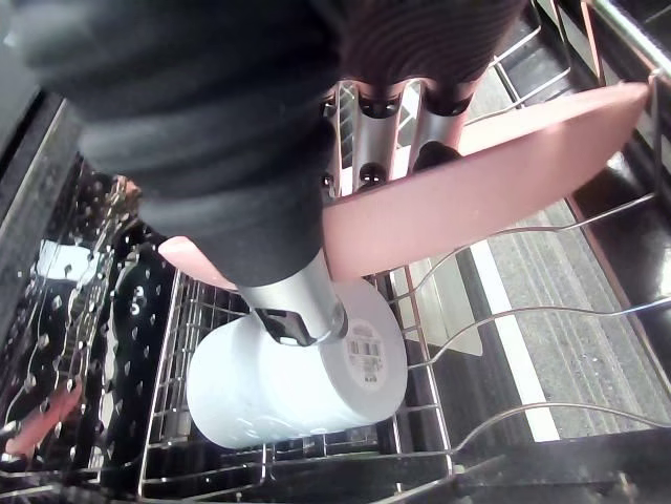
Compared with the pink cup seen at 493,180, is the spot at 144,210 farther from the camera? no
Compared with the spot at 282,83, is the spot at 327,232 farther from the camera? yes
I want the one farther from the camera, the spot at 533,184 or the spot at 204,274. Answer in a sentence. The spot at 204,274 lies farther out.
What's the z-distance of the spot at 346,226 from the camera? Answer in a sentence. I'd say 8.5 centimetres.
From where this photo was taken, how far away is the spot at 295,313? Tell me briefly. About 8.3 centimetres from the camera.
need distance the spot at 295,313 to the pink cup seen at 493,180
Tell me briefly. About 6.0 centimetres apart.
